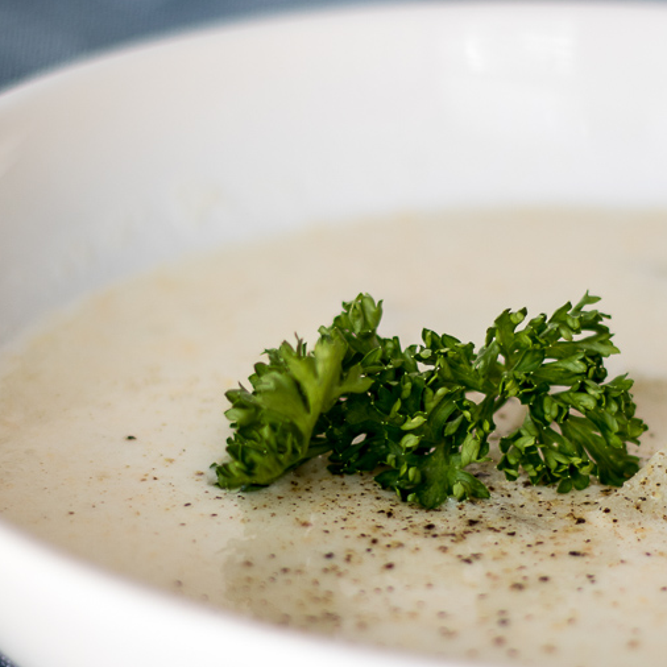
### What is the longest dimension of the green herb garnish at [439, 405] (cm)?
6.2 cm

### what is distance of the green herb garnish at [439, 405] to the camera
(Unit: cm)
37.2 cm

